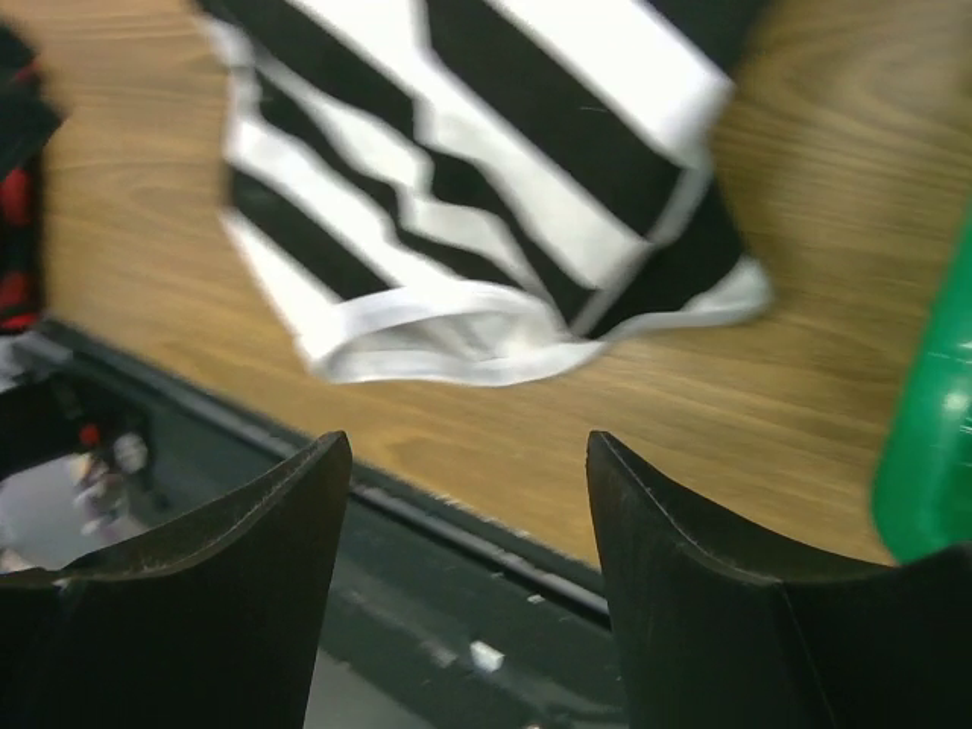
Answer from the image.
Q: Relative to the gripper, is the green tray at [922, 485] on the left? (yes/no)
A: No
